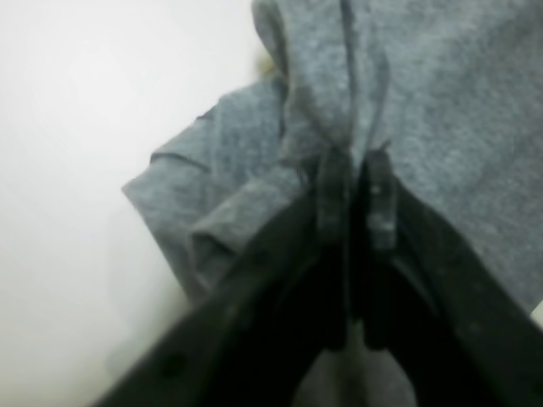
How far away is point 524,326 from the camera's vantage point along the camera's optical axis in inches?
2.37

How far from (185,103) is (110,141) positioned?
0.027 metres

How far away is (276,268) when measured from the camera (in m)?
0.081

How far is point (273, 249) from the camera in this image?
3.41 inches

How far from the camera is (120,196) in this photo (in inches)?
6.36

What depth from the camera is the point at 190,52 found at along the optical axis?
0.535 ft

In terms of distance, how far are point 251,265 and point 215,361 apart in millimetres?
22

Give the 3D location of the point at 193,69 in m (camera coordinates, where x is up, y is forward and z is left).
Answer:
(0.045, 0.163, 0.025)

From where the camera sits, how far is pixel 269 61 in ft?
0.548

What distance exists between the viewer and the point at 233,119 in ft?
0.481

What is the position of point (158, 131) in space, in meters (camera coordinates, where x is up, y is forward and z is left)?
(0.024, 0.161, 0.036)

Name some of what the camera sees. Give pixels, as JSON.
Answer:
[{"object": "shirt", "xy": [528, 78]}]

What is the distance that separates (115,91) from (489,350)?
0.141 metres

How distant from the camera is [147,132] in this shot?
161 millimetres
